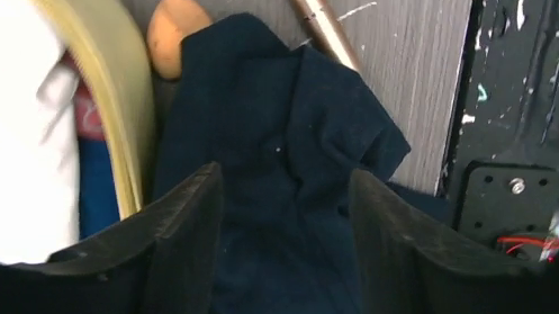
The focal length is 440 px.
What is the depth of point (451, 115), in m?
0.322
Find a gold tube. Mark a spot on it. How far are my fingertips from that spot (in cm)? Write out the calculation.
Where the fingertips would meet: at (283, 175), depth: about 14.9 cm
Gold tube: at (318, 15), depth: about 28.0 cm
Ahead = object depth - fingertip depth = 28.0 - 14.9 = 13.1 cm
Right of the fingertips: about 2.0 cm
Down from the fingertips: about -8.6 cm
Total distance = sqrt(ahead^2 + right^2 + down^2) = sqrt(13.1^2 + 2.0^2 + (-8.6)^2) = 15.8 cm
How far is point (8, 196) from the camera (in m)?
0.232
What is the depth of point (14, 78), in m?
0.211
